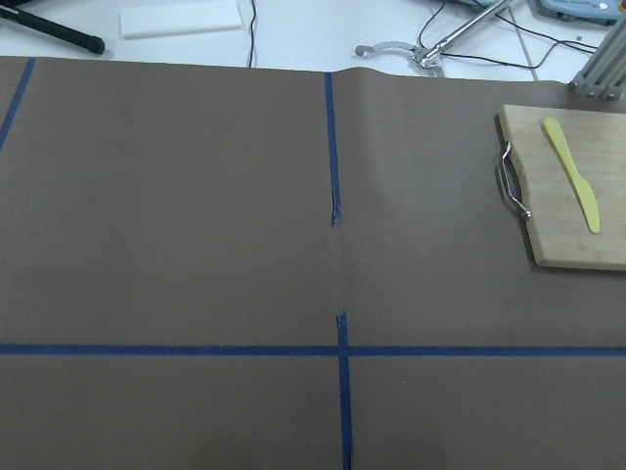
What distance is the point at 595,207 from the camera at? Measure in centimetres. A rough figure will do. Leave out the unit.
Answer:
55
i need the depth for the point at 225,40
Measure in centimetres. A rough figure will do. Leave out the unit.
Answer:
81
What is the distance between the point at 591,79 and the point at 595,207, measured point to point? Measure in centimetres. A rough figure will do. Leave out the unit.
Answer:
21
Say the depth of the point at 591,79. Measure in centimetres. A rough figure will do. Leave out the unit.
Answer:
64
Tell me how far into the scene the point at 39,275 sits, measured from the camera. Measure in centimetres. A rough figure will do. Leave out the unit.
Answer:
47
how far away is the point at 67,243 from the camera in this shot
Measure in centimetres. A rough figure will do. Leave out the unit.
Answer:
49
